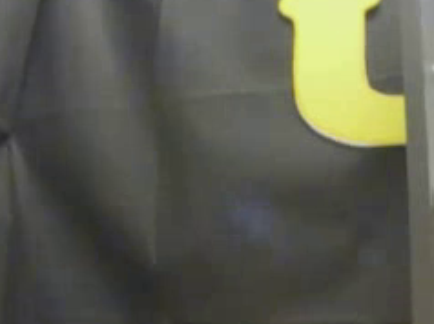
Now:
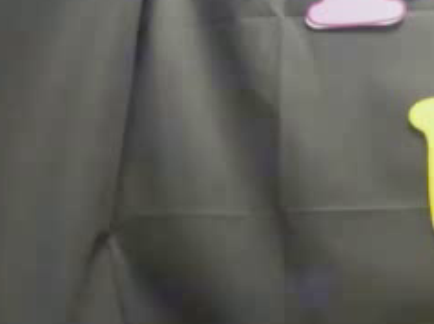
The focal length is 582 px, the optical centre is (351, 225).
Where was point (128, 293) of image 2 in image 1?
[27, 190]
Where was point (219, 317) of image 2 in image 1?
[103, 207]
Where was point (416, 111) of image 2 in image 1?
[286, 1]
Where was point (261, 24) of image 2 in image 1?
out of view
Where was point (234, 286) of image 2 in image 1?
[116, 176]
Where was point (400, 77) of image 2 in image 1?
out of view
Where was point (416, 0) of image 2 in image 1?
out of view
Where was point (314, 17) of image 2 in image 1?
out of view
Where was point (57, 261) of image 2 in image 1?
out of view
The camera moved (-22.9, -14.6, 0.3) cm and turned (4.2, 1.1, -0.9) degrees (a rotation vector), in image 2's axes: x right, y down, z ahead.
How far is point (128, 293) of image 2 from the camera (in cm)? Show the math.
Match in image 1: (27, 190)
Lens distortion: too large to triangulate
Depth by eye ≈ 93.7 cm
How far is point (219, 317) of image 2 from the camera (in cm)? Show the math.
Match in image 1: (103, 207)
Lens distortion: too large to triangulate
Depth by eye ≈ 93.7 cm
